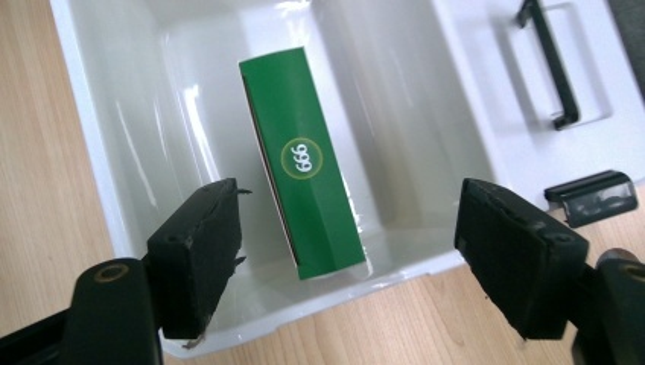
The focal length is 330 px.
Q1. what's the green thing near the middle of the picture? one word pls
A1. box

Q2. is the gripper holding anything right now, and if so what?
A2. no, nothing in the grip

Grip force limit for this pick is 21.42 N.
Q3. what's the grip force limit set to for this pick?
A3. 21.42 N

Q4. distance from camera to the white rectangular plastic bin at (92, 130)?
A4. Depth: 142 millimetres.

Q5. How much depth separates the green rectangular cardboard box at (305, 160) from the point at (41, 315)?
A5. Around 107 millimetres, I think.

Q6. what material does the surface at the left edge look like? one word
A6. wood

